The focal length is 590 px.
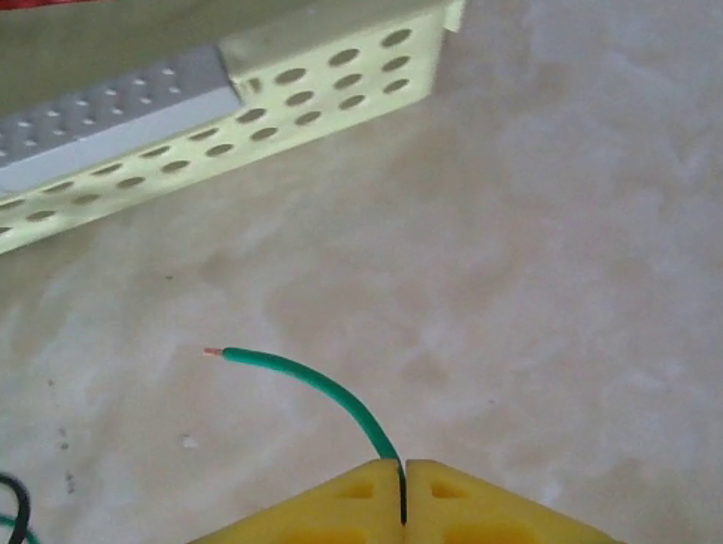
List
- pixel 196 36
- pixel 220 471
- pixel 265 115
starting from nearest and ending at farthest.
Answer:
pixel 265 115
pixel 220 471
pixel 196 36

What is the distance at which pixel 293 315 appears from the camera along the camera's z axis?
197 mm

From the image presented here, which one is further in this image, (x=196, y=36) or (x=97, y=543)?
(x=196, y=36)

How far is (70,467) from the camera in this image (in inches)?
7.68

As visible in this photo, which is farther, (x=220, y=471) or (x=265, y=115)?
(x=220, y=471)

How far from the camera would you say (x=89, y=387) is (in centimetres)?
19.9

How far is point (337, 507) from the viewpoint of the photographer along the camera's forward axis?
7.5 cm

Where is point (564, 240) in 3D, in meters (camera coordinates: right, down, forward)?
(0.069, -0.011, 0.194)

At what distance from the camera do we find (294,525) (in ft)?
0.235

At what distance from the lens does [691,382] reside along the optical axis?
18.3 cm

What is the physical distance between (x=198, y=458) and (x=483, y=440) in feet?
0.304

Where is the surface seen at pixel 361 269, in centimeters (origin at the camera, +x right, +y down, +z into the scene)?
(0.0, -0.1, 19.8)

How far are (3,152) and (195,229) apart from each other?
84mm

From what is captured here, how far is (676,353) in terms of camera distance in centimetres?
18.5

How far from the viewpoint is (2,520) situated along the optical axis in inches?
7.64

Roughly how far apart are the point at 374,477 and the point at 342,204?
5.11 inches

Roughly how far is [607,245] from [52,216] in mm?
180
